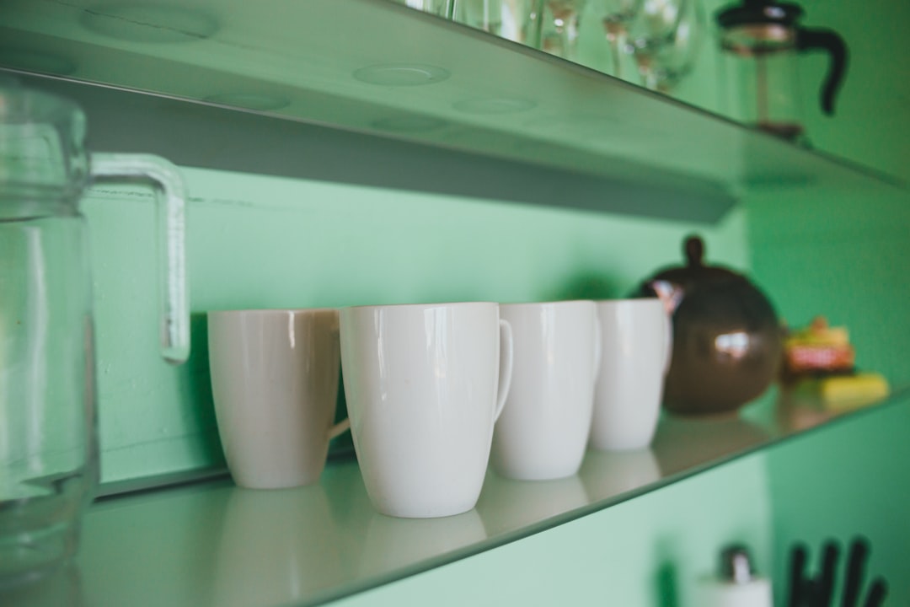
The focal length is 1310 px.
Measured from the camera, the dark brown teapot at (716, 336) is 103.4 cm away.
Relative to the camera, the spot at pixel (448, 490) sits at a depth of 76.4 cm.
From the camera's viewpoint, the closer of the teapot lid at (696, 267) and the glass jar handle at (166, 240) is the glass jar handle.
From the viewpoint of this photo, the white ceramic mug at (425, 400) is 74.6 cm away.
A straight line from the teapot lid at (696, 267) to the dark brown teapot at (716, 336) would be 6.9 cm long.
